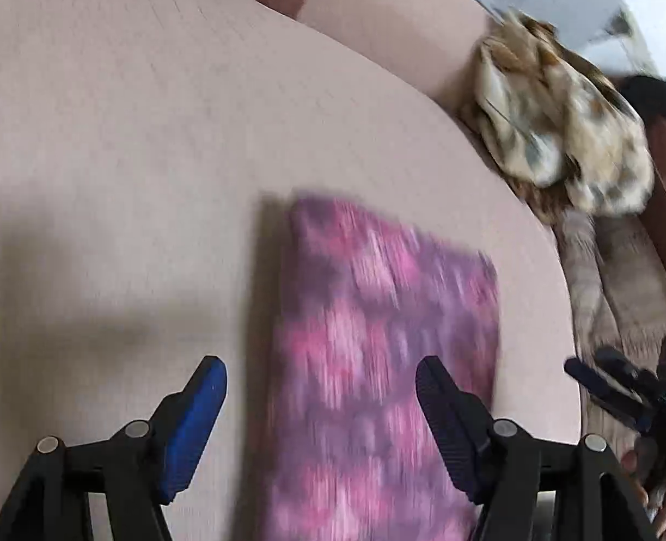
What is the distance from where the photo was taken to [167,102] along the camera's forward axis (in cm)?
26.6

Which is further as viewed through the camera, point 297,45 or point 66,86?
point 297,45

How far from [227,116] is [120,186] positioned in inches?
5.20

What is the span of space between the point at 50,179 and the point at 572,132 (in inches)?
30.37

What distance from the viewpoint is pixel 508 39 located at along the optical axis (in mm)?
484

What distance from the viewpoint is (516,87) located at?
51.9cm

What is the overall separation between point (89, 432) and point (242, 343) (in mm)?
133

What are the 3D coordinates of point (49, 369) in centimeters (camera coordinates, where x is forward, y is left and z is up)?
(15.5, 18.6, -6.6)

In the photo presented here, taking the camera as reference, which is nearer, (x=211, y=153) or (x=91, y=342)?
(x=91, y=342)

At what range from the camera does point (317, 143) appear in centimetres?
34.7

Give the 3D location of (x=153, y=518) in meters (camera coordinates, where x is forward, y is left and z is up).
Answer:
(0.043, 0.033, -0.046)

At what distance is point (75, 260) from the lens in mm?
187

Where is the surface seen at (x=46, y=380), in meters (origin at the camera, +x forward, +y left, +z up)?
(0.151, 0.187, -0.073)

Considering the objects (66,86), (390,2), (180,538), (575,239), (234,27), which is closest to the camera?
(180,538)

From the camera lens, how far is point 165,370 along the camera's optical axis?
20.1cm

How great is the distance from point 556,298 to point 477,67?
1.593 ft

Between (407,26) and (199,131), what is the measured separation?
44.5 cm

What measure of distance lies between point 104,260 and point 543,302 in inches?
25.39

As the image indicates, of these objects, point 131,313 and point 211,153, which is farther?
point 211,153

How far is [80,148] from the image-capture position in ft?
0.68

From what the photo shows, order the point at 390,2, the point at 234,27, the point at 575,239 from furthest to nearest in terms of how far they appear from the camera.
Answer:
1. the point at 575,239
2. the point at 390,2
3. the point at 234,27

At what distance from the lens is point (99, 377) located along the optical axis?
0.569 ft

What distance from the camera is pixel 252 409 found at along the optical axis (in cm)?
22.2
